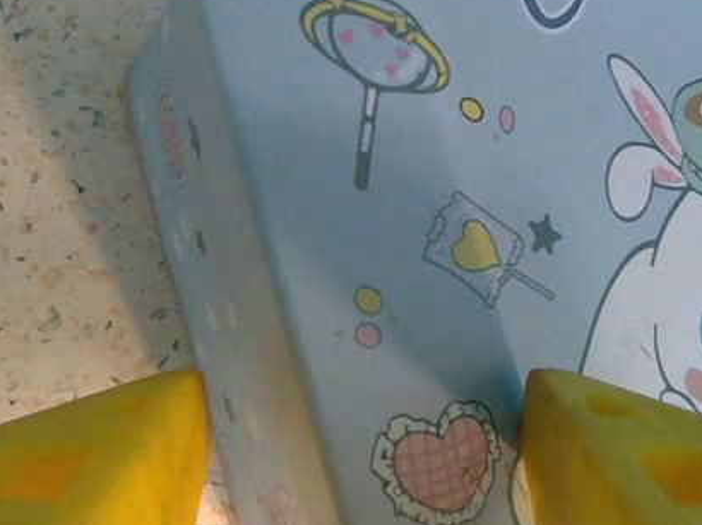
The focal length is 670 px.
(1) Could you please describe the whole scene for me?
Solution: A light blue, box-like object with rounded edges rests on a pale speckled surface. It is decorated with cartoon prints, including a heart with a frilly border, a wand-like shape, a wrapped lollipop and part of a white character with long ears. Two yellow gripper fingers reach in from the lower left and lower right.
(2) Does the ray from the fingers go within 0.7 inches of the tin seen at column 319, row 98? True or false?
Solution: false
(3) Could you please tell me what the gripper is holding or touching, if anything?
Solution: Its fingers are on either side of one edge of a light blue, box-like object, but it isn't clear whether they are touching it.
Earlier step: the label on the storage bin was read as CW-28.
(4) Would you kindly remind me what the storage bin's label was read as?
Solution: CW-28
